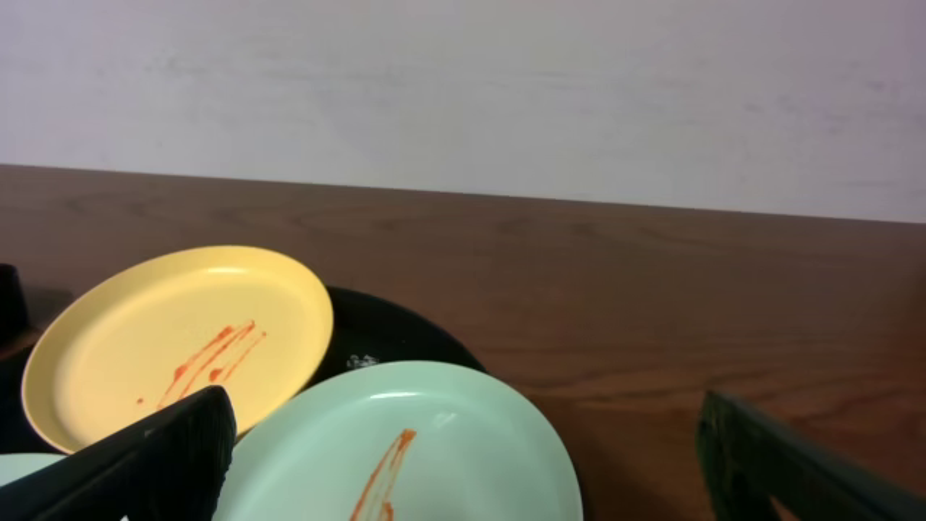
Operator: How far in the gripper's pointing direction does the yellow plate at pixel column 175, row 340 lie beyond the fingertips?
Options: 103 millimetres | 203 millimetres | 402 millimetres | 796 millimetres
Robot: 203 millimetres
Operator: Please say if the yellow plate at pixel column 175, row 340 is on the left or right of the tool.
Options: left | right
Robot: left
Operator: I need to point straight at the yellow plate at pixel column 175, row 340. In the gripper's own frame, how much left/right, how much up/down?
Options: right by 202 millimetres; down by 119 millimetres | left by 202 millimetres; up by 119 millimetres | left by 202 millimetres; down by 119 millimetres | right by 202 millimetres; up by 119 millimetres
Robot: left by 202 millimetres; down by 119 millimetres
